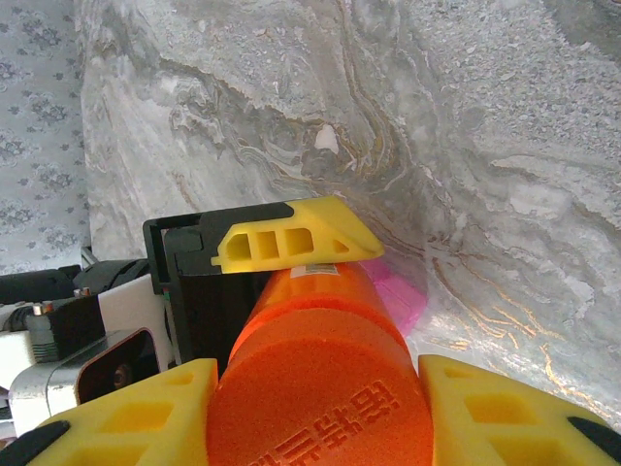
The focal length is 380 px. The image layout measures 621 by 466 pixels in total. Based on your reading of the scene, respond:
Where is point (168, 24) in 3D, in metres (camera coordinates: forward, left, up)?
(0.373, 0.143, 0.207)

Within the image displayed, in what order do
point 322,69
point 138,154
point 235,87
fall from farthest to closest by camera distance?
point 138,154, point 235,87, point 322,69

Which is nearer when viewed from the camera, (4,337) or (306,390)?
(306,390)

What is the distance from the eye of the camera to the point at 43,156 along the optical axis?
63.9 centimetres

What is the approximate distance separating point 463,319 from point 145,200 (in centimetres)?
41.2

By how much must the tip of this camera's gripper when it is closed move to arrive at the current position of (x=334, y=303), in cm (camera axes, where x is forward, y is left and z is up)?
(0.3, -0.5, 1.8)

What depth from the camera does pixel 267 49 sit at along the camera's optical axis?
0.28 metres

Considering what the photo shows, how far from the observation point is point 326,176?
26.1 centimetres

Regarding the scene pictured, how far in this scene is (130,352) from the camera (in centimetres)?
13.1

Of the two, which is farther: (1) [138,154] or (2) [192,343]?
(1) [138,154]

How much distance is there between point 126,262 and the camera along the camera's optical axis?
0.720ft

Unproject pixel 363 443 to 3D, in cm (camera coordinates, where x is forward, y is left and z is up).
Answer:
(7.6, -1.0, -4.2)

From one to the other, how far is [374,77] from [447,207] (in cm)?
8.8

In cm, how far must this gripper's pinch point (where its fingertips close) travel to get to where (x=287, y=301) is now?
2.0

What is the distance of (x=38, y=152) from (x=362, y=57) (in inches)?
25.17

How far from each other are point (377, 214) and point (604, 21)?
136mm

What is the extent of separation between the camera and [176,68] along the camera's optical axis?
377 mm

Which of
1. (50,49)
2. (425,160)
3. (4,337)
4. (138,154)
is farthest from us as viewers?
(50,49)

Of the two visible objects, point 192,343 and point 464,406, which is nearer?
point 464,406

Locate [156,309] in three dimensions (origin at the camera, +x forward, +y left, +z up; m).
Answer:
(0.169, 0.070, -0.034)

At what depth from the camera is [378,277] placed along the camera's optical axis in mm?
232

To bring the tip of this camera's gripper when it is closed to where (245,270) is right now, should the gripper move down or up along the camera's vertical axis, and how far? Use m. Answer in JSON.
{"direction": "up", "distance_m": 0.021}

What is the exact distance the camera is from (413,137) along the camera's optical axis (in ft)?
0.69

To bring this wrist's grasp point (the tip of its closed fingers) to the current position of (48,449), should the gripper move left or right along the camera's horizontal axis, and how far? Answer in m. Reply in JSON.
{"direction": "left", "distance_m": 0.042}

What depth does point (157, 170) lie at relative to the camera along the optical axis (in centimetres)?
44.2

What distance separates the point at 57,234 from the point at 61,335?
0.70 meters

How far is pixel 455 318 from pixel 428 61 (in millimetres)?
140
